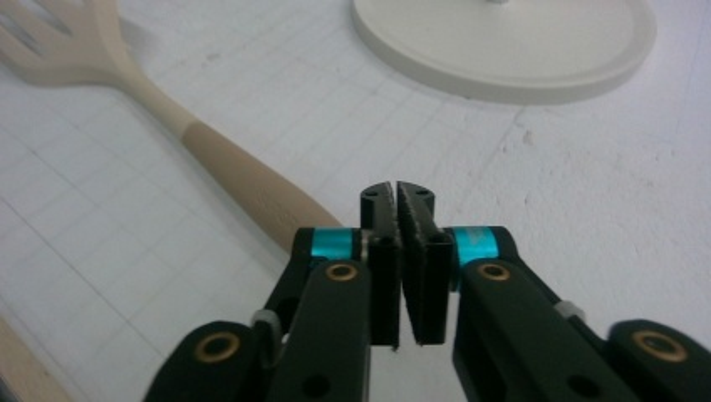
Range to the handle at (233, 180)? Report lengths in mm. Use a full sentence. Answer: From where the picture was taken, the handle at (233, 180) is about 166mm away.
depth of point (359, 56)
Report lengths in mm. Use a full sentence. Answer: The camera is separated from point (359, 56) by 236mm.
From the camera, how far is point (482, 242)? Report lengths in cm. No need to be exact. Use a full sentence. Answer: The depth of point (482, 242) is 8cm.
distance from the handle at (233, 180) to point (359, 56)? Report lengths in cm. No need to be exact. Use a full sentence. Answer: Measured point to point, the handle at (233, 180) and point (359, 56) are 12cm apart.
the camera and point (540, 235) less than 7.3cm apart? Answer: No.
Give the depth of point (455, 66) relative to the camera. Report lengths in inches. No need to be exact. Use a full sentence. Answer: Point (455, 66) sits 8in from the camera.
